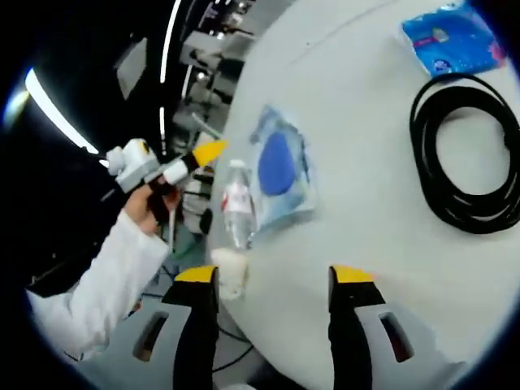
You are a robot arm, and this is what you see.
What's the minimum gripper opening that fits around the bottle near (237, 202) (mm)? It measures about 53 mm.
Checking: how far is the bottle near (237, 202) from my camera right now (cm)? The camera is 28 cm from the bottle near (237, 202).
